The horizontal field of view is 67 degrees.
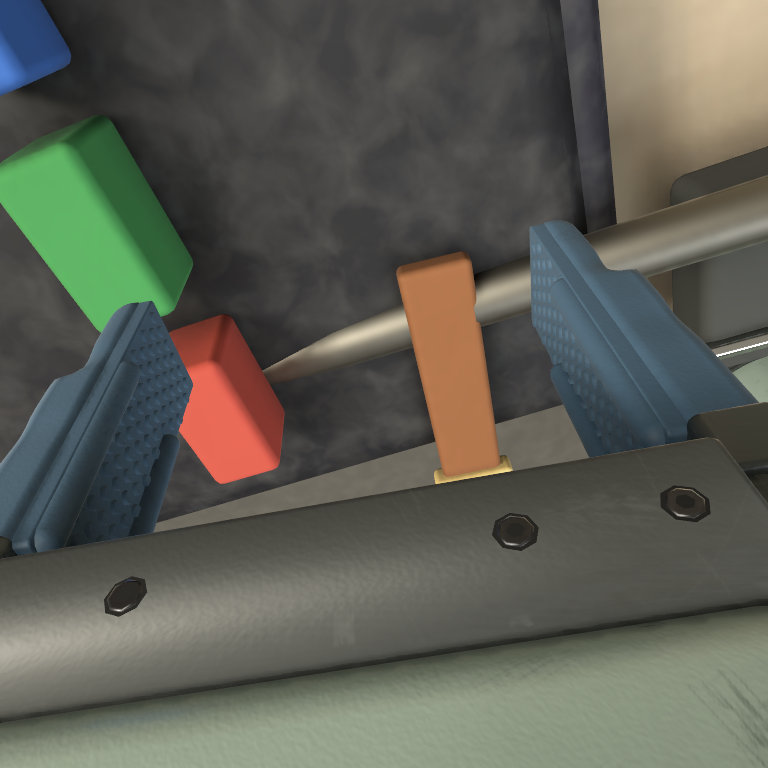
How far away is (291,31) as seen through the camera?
368 millimetres

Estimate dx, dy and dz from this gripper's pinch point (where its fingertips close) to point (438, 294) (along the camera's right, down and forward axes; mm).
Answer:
(53, -53, 313)

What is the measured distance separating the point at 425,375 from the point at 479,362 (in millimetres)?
49

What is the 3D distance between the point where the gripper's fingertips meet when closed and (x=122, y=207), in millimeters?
279

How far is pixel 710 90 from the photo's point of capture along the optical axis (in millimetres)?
540

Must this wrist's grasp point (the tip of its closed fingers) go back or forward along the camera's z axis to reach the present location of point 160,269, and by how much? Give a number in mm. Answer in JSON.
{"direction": "forward", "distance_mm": 238}

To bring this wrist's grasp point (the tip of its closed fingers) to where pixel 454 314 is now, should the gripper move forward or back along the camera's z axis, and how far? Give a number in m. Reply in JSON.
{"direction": "forward", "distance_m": 0.325}

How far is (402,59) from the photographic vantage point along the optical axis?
0.382 metres

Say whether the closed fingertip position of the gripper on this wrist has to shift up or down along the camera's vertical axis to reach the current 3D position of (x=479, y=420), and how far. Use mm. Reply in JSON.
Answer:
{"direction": "down", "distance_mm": 54}

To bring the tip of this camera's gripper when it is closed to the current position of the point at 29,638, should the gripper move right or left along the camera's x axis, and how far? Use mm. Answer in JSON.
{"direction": "left", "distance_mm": 29}

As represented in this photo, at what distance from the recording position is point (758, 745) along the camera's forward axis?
0.139 feet

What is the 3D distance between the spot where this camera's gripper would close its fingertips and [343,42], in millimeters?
300

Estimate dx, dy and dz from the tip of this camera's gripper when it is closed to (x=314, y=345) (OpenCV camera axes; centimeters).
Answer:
(-5.2, -1.5, 35.8)

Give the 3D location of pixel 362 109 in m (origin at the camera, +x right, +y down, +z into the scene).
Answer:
(-0.015, -0.189, 0.399)

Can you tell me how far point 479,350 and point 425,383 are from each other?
0.057 m

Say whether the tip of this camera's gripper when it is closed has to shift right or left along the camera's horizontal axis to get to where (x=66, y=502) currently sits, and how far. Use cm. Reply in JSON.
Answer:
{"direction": "left", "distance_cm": 4.3}

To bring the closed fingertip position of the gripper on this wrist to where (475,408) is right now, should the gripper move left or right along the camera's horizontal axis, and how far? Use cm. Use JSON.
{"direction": "right", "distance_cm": 9.5}

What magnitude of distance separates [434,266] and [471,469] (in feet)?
0.756

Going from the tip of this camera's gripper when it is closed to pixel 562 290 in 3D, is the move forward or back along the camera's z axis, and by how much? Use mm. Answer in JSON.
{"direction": "back", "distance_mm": 36}

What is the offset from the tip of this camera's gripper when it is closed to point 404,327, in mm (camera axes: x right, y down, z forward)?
(27, -29, 338)
